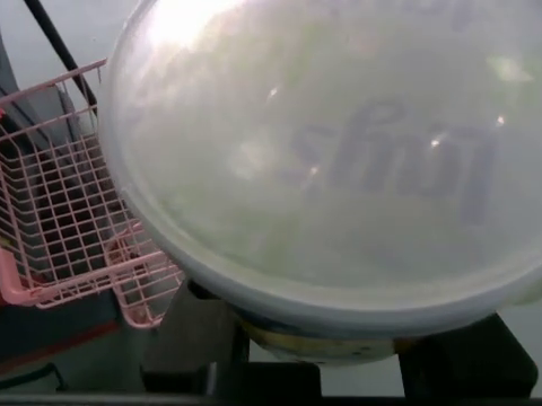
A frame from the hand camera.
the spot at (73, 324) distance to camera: 106 centimeters
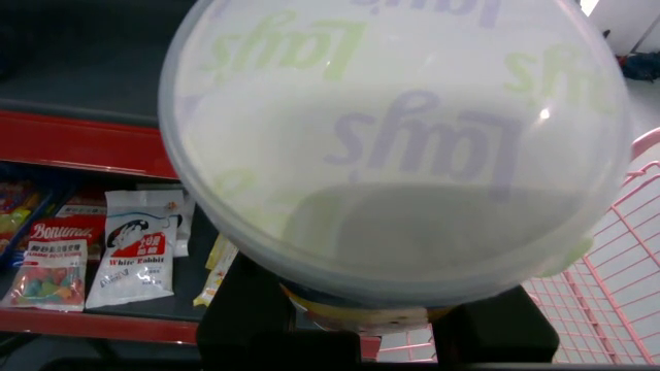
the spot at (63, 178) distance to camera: 70 centimeters
